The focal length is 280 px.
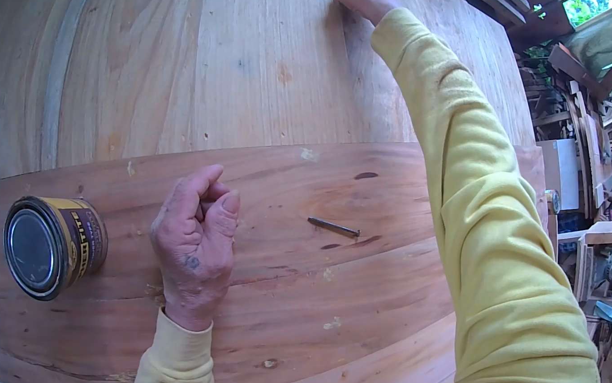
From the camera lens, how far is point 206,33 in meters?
0.299

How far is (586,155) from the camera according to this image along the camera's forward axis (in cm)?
121.9

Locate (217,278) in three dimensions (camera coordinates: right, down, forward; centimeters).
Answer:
(-7.7, 7.4, 22.1)

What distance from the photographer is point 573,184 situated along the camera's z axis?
4.737ft

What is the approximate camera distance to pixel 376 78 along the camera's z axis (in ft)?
1.263

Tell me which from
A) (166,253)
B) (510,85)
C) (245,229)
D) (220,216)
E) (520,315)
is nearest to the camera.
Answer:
(520,315)

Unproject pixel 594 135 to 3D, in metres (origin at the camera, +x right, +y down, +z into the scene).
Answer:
(2.203, -0.431, 1.196)

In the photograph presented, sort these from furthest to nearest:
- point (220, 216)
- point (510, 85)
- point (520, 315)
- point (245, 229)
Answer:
point (510, 85) > point (245, 229) > point (220, 216) > point (520, 315)

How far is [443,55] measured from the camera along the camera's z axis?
244 mm

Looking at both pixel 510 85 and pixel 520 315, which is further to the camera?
pixel 510 85

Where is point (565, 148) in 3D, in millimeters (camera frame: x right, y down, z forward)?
(2069, -343, 1451)

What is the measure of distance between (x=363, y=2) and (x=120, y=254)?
1.381 feet

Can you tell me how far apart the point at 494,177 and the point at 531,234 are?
0.060m

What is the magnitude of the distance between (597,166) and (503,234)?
2.281 m

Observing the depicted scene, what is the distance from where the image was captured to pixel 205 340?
23.3 cm

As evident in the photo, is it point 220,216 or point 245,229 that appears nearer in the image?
point 220,216

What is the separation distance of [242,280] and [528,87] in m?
2.584

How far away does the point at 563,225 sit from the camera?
1703 mm

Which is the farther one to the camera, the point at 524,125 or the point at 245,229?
the point at 524,125

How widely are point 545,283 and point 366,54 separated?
0.382 m

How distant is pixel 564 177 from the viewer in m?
1.511

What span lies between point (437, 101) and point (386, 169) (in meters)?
0.147

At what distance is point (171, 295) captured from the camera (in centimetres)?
21.7
